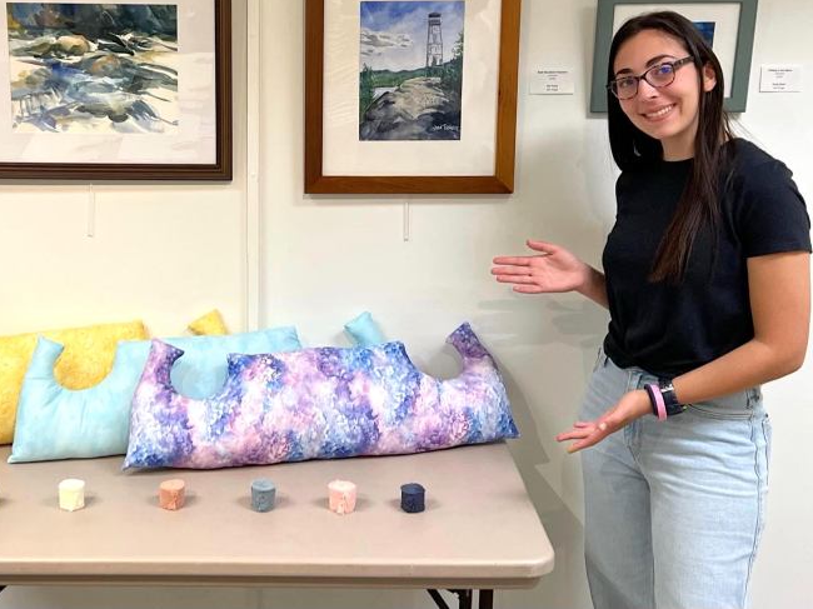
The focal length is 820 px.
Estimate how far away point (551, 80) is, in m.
1.810
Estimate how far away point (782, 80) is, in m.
1.780
